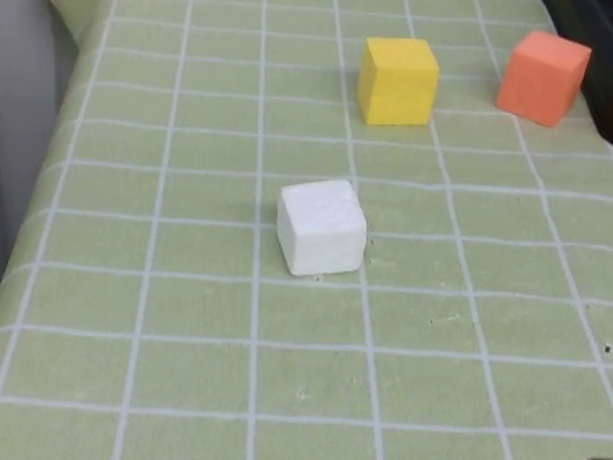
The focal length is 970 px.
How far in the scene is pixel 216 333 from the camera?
0.423m

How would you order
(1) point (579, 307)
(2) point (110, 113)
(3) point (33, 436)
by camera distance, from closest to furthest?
(3) point (33, 436)
(1) point (579, 307)
(2) point (110, 113)

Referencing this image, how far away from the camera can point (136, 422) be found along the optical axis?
378 millimetres

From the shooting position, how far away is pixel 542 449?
1.268 ft

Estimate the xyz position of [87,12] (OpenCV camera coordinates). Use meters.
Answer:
(-0.179, -0.178, 0.807)

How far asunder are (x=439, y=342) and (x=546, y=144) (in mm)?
194

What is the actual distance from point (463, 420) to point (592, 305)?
105mm

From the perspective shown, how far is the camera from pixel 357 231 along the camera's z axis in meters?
0.447

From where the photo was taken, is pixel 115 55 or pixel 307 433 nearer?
pixel 307 433

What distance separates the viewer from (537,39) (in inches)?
23.51

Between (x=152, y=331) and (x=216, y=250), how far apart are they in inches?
2.54

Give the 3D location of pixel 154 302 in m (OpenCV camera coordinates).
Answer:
(-0.069, 0.033, 0.435)

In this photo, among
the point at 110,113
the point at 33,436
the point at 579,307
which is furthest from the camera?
the point at 110,113

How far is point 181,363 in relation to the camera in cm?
40.5

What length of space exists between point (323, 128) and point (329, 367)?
7.74 inches

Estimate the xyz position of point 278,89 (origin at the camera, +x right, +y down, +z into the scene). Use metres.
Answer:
(-0.017, -0.086, 0.603)

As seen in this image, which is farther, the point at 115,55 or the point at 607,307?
the point at 115,55

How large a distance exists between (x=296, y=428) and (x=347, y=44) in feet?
1.133

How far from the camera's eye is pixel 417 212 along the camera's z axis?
51.1cm

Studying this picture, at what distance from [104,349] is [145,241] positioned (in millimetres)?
77

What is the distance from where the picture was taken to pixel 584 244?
1.641 feet

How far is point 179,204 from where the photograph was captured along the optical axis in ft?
1.629
